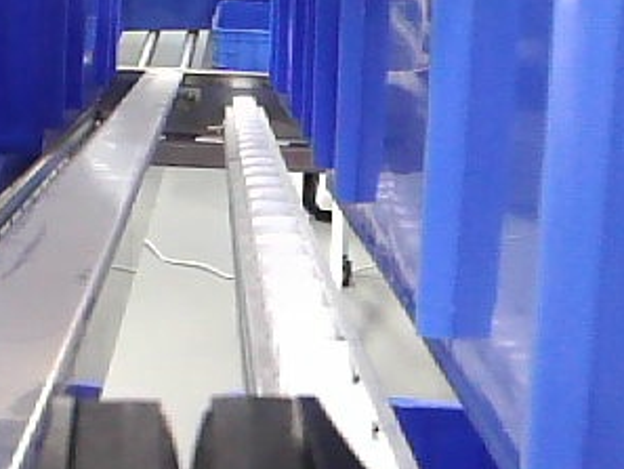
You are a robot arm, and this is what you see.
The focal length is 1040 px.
Measured in 3D, the distance from the point at (492, 219) to the point at (461, 272) is 0.018 metres.
For the point at (278, 385) versus the point at (492, 219), the deeper object is the point at (278, 385).
In camera coordinates, the point at (40, 337) has a depth of 0.323 metres.
The distance from the point at (446, 112) to the point at (278, 385) is 0.107 metres.
The estimated depth of the point at (461, 272) from the camera is 0.278 metres.
The point at (446, 112) is at a depth of 0.265 metres.
